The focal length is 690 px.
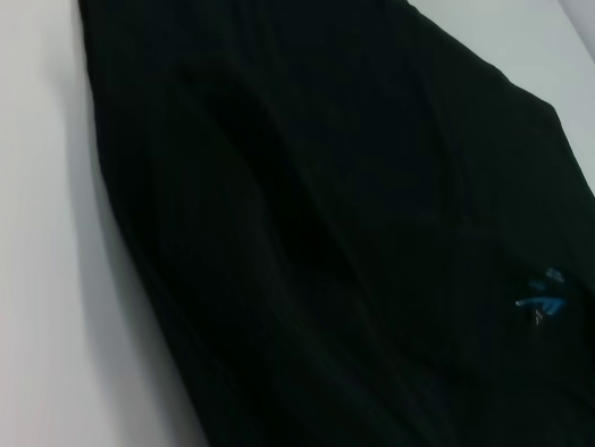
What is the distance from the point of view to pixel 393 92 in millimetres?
431

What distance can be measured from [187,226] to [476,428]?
16.3cm

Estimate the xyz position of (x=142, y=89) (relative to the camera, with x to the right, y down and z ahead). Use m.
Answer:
(-0.057, -0.050, 0.254)

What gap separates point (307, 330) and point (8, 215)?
10.3cm

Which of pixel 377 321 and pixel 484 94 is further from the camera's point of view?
pixel 484 94

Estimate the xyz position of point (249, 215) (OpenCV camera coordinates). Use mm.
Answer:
(-17, -3, 241)

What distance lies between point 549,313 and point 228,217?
269mm

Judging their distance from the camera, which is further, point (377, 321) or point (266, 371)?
point (377, 321)

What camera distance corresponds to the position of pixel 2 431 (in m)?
0.17

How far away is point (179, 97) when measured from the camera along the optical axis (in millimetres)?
260

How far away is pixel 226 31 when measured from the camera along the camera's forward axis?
0.32 m

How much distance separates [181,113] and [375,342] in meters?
0.12

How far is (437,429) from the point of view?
280 millimetres

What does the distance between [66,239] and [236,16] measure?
175 millimetres

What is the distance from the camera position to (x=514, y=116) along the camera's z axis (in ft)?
1.98

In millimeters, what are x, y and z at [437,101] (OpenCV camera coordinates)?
(94, -82, 469)

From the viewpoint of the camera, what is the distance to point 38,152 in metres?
0.22

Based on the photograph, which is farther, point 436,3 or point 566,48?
point 566,48

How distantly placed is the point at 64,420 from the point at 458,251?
0.26m

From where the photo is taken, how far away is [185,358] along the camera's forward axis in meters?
0.21

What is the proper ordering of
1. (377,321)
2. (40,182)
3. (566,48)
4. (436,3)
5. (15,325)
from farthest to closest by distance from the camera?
(566,48) → (436,3) → (377,321) → (40,182) → (15,325)

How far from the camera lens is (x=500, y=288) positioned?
39.7cm

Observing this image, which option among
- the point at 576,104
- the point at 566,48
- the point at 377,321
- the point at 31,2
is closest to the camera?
the point at 31,2
